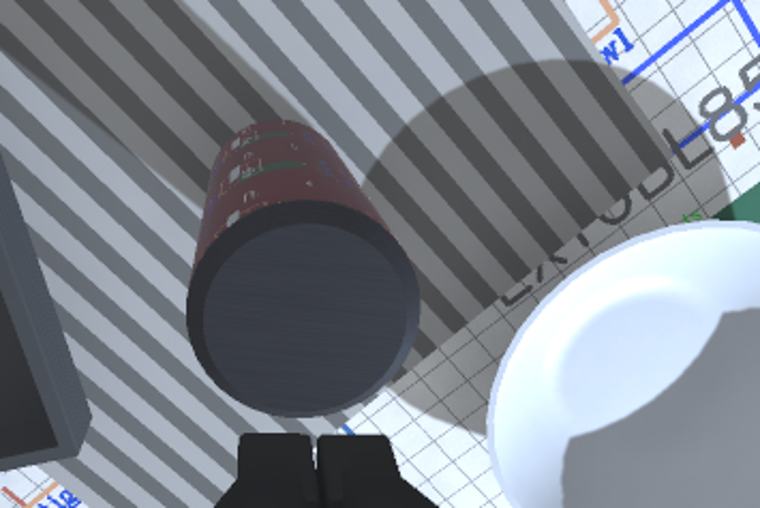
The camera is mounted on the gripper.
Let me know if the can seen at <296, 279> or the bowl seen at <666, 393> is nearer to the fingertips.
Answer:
Pretty sure it's the can.
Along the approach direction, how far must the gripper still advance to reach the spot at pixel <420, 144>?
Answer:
0.19 m from the fingertips.
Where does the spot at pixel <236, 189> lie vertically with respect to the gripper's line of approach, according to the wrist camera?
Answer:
Estimate: 0.02 m up.
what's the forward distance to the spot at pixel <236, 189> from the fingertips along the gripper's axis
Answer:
Looks like 0.09 m.
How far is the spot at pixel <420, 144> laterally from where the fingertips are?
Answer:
Roughly 0.06 m to the right for the spot at pixel <420, 144>.
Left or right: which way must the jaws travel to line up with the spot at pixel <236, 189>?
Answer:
Should be left.
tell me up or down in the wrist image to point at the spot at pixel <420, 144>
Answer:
In the picture, up.
